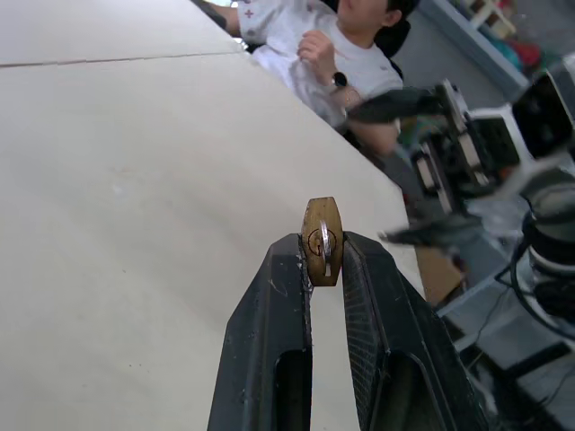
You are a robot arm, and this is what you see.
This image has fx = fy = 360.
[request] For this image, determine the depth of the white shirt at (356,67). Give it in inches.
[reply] From the viewpoint of this photo, the white shirt at (356,67) is 37.9 in away.
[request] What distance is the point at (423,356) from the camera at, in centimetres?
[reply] Measured from the camera, the point at (423,356) is 5.9 cm away.
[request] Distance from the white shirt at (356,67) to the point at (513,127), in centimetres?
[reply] The 3D distance between the point at (513,127) and the white shirt at (356,67) comes to 82.7 cm.
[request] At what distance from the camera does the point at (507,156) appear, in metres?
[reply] The range from the camera to the point at (507,156) is 0.214 m.
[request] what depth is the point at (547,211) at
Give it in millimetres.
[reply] The point at (547,211) sits 282 mm from the camera.
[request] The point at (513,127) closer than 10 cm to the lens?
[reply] No.
